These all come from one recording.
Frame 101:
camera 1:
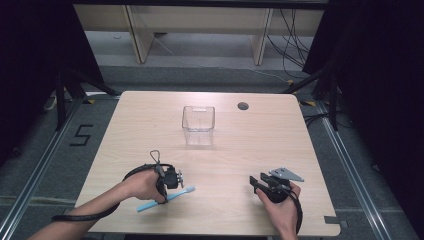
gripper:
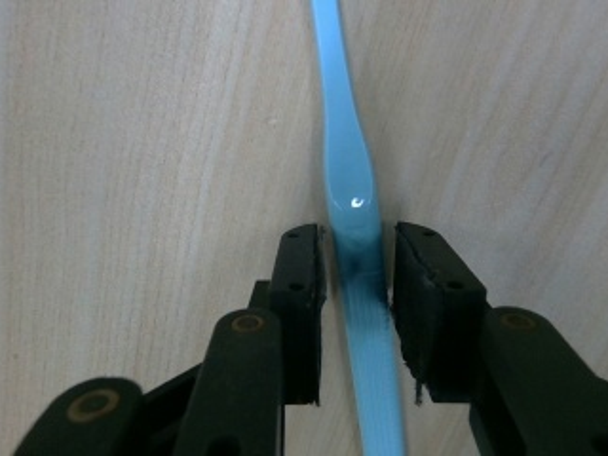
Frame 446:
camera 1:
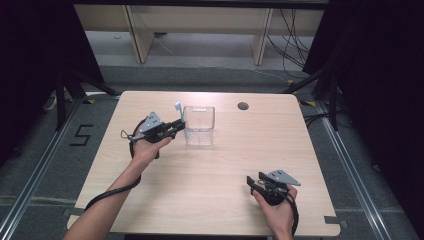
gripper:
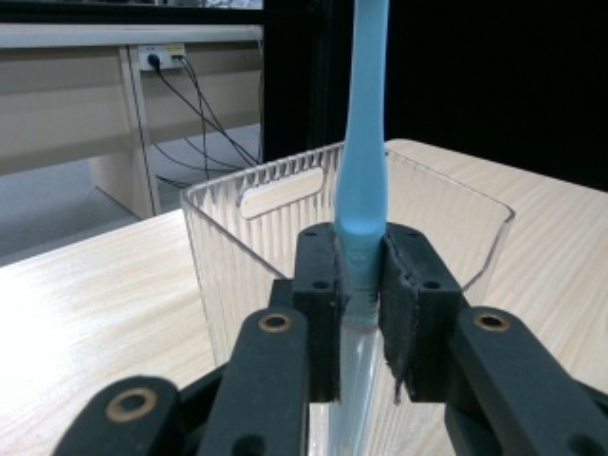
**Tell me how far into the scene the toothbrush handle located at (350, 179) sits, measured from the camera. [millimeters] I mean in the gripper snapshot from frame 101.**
101 mm.

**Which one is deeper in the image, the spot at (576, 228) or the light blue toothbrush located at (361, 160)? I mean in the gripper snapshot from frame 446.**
The spot at (576, 228).

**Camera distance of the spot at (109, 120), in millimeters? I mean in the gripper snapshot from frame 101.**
102 mm.

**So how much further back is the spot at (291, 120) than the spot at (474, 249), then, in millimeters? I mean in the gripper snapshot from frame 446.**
1224 mm.

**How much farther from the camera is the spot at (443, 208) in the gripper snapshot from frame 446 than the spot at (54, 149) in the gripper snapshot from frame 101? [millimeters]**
91 mm.

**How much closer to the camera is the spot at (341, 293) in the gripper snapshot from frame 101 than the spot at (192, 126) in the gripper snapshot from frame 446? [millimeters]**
1450 mm.

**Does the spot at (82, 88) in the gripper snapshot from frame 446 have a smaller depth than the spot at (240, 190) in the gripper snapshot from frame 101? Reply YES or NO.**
NO.

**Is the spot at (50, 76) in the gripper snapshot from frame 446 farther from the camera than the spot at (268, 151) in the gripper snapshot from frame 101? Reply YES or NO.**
YES.

